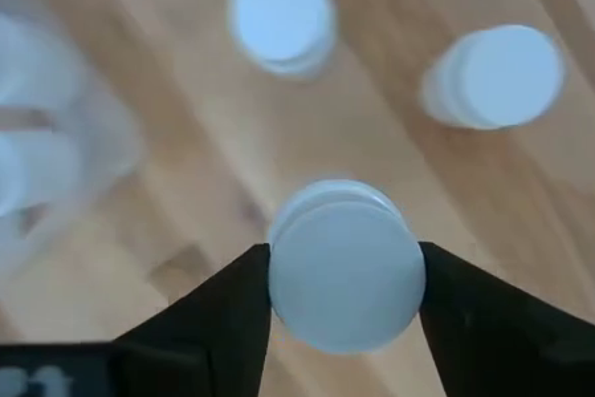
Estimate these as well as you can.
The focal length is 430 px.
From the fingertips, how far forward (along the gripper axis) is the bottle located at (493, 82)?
2.3 inches.
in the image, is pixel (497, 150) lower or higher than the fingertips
Higher.
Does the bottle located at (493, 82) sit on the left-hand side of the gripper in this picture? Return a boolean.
False
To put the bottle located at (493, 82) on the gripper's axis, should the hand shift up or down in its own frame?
Up.
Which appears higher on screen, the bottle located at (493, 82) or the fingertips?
The bottle located at (493, 82).
